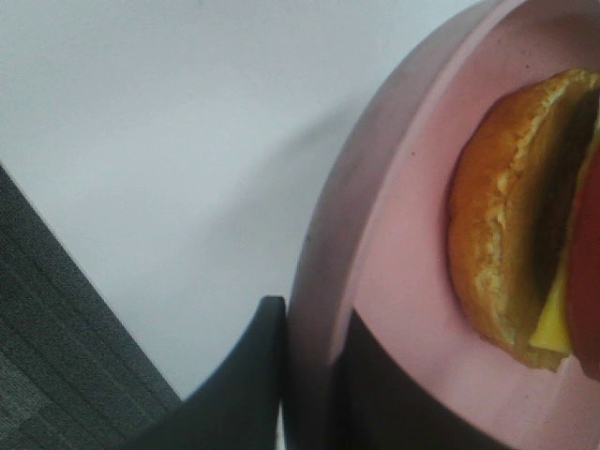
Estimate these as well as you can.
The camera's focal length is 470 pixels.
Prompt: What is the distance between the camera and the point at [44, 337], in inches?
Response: 39.6

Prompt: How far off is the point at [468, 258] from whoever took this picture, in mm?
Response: 155

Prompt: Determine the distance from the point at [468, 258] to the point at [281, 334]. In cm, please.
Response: 8.5

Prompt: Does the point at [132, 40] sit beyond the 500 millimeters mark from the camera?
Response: No

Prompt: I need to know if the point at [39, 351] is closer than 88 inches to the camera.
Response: Yes

